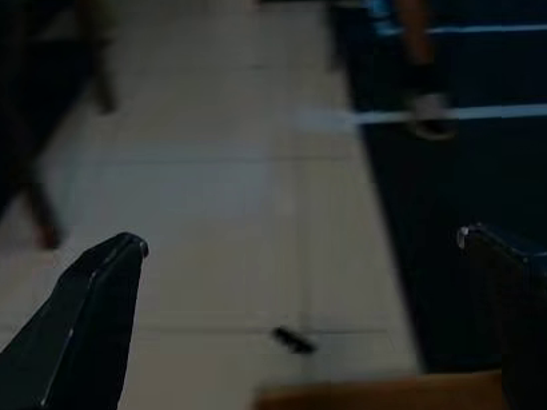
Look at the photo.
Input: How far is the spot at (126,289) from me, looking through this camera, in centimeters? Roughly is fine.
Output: Approximately 10 centimeters.
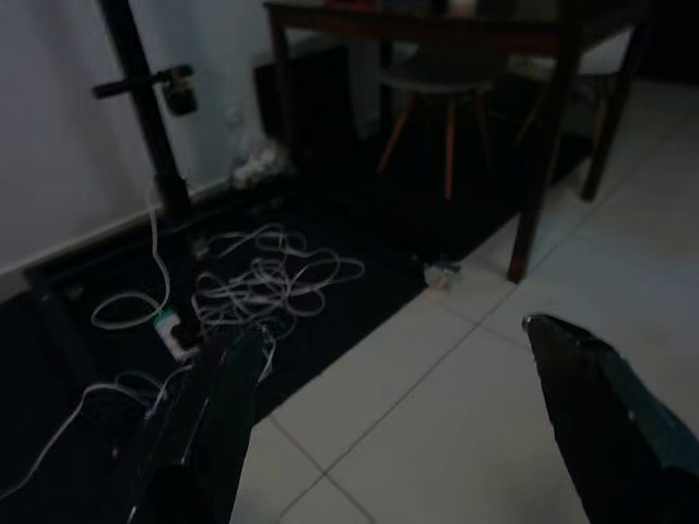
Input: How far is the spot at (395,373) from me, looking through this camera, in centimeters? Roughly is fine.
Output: Approximately 104 centimeters.
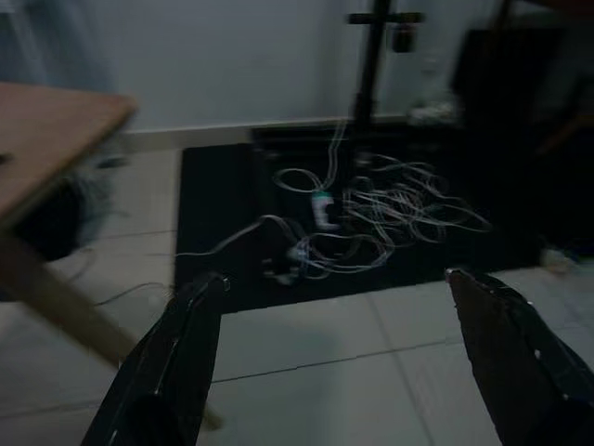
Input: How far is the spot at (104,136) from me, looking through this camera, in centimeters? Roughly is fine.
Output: Approximately 34 centimeters.
